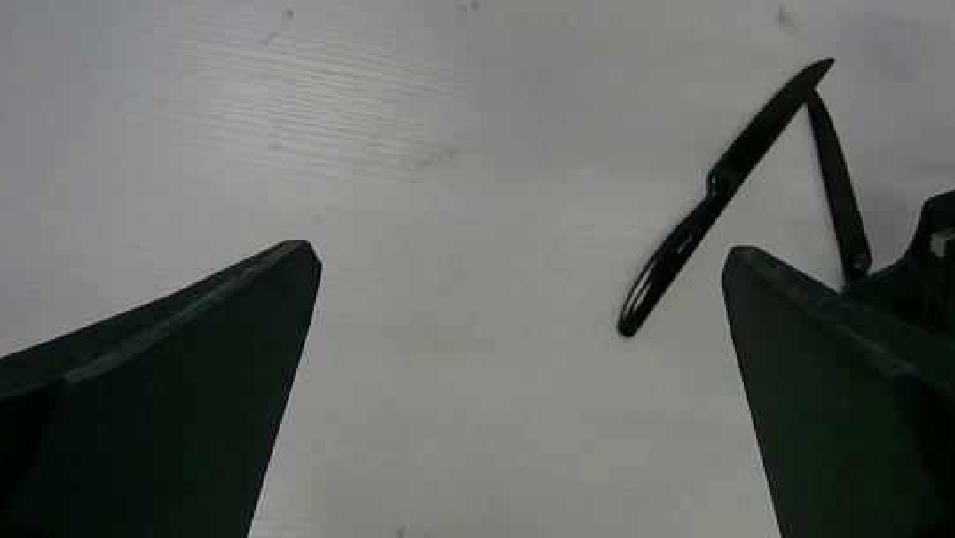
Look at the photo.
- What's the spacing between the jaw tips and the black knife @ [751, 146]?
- 0.28 m.
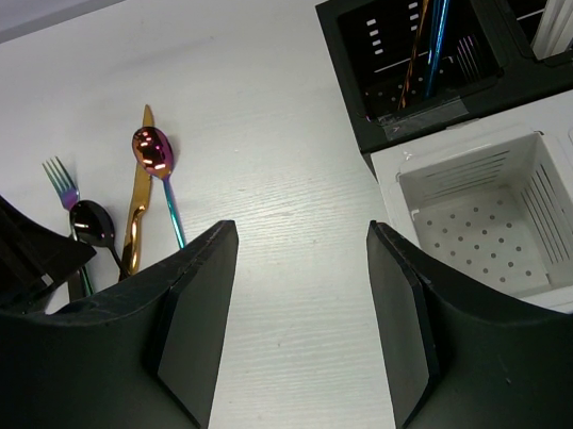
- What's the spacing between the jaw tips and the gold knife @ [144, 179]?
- 0.32 m.
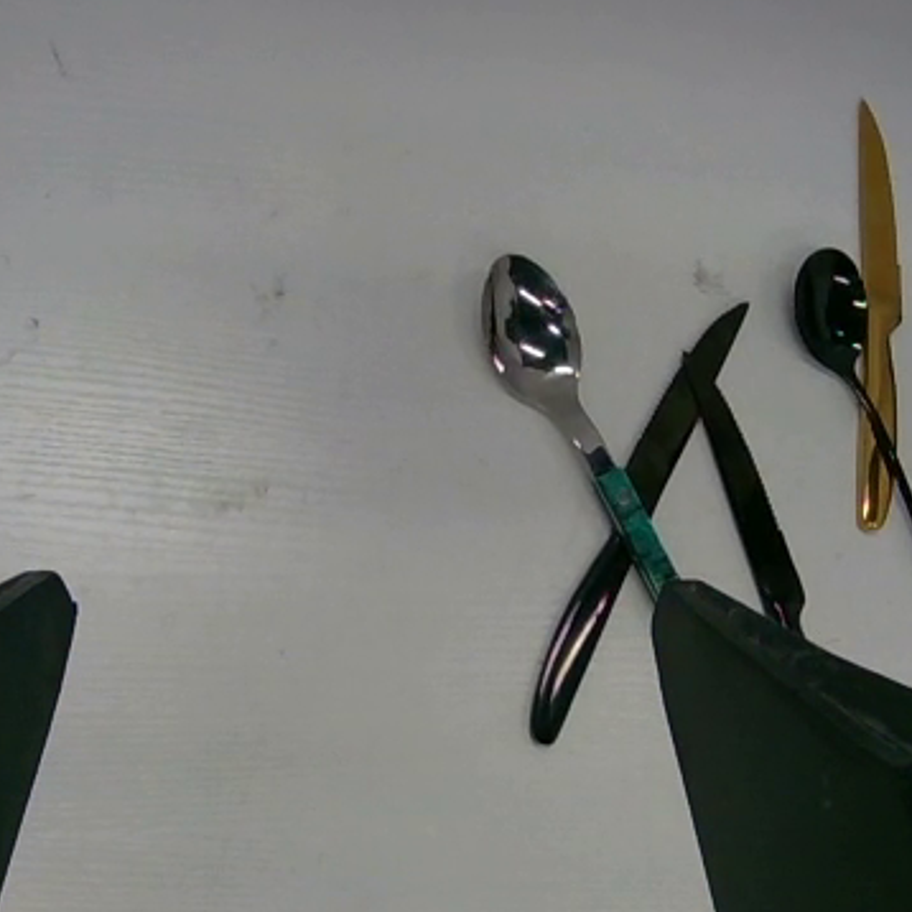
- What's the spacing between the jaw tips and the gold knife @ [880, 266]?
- 0.41 m.
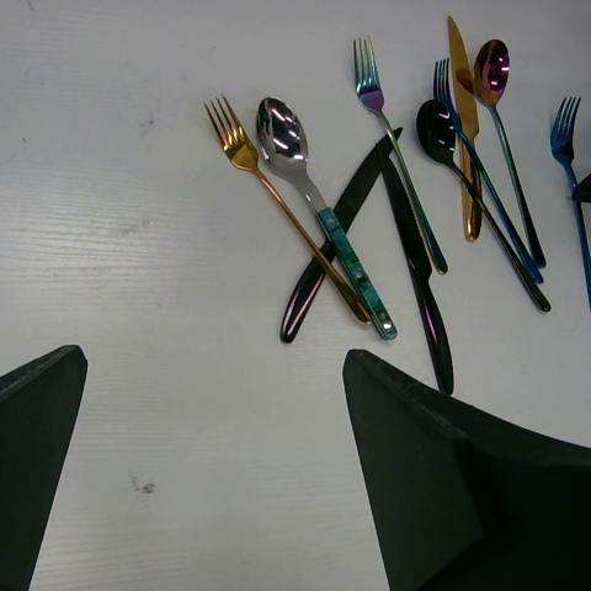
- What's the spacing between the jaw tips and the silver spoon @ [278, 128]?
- 0.27 m.
